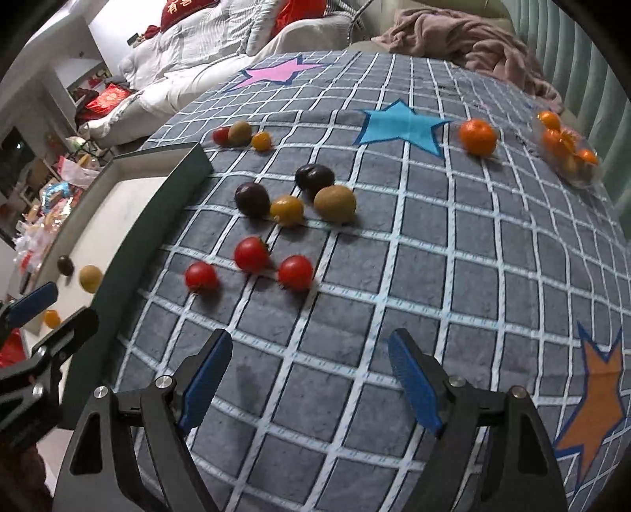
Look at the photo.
the orange seen at (478,137) depth estimate (centimetres) ... 16
width across the red tomato seen at (251,253) (centimetres) ... 2
